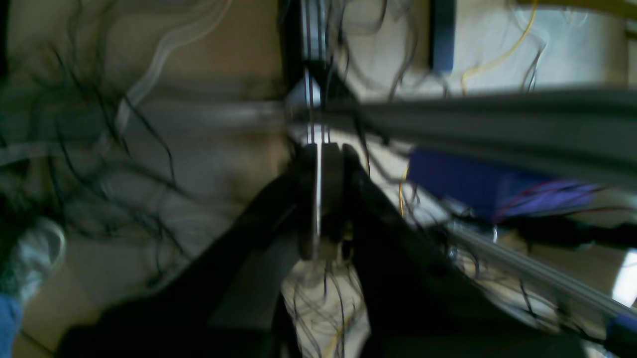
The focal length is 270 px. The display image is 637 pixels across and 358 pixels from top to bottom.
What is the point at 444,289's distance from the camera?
2.21 inches

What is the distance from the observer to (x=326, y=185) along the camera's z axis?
3.73 inches

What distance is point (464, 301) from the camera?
53 millimetres
